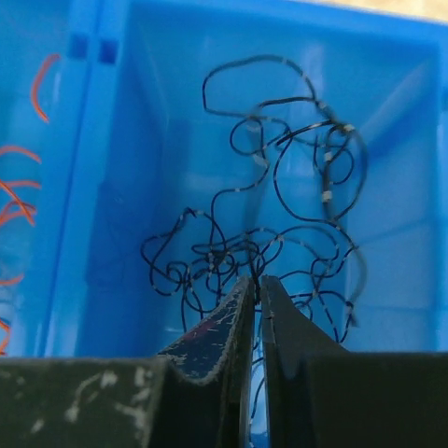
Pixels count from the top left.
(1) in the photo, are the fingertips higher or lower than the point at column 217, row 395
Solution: Higher.
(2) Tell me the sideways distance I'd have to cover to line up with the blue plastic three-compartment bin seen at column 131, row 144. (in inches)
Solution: 2 inches left.
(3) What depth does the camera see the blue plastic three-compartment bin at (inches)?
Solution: 7 inches.
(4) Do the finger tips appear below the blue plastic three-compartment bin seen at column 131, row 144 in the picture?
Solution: Yes.
